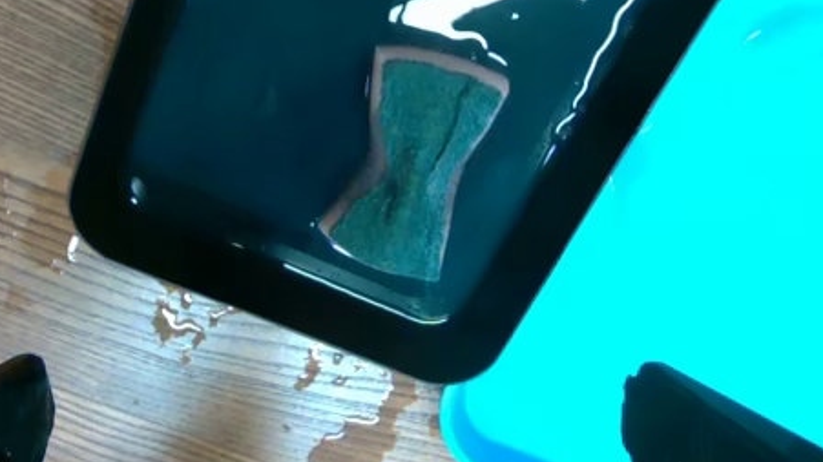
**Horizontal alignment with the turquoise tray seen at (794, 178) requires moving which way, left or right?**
right

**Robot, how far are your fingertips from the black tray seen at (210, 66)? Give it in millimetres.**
181

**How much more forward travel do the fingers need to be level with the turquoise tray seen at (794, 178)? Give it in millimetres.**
165

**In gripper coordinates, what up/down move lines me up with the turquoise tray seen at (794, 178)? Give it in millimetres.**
down by 42

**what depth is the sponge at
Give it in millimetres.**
236

